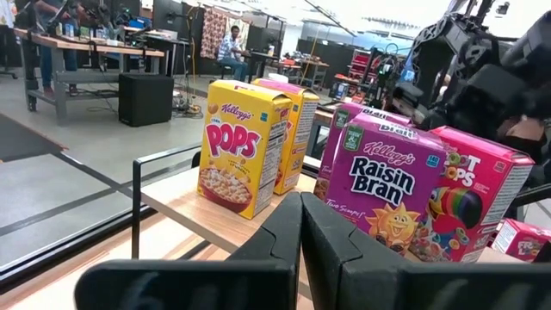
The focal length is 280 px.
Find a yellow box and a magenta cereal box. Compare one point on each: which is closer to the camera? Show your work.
Yellow box: at (250, 108), depth ≈ 25.9 cm
Magenta cereal box: at (391, 155), depth ≈ 21.3 cm
Depths: 21.3 < 25.9
Closer: magenta cereal box
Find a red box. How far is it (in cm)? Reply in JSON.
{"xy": [521, 239], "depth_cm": 46.3}
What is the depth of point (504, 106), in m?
0.292
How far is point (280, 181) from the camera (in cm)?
34.5
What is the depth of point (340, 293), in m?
0.061
